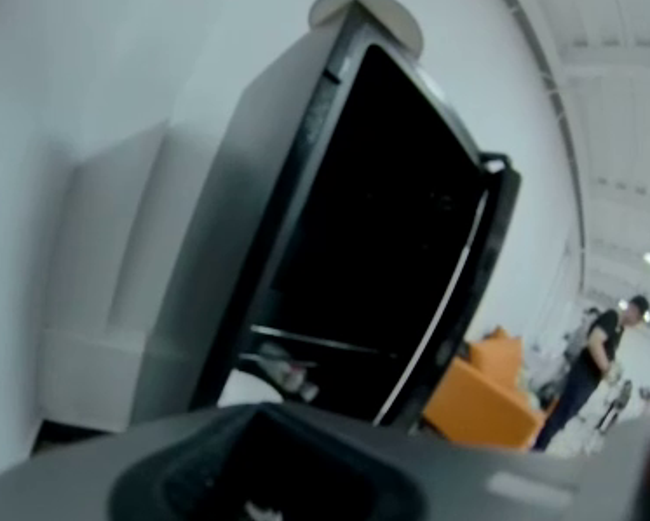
Compared with pixel x=35, y=91, is pixel x=171, y=297 farther from the camera? Reply YES or NO. Answer: YES
Check whether the distance from the camera to pixel x=448, y=291 exceeds 600 mm. Reply YES or NO. Answer: NO
Which of these two is further from the camera: pixel x=328, y=138, pixel x=168, y=155? Answer: pixel x=168, y=155
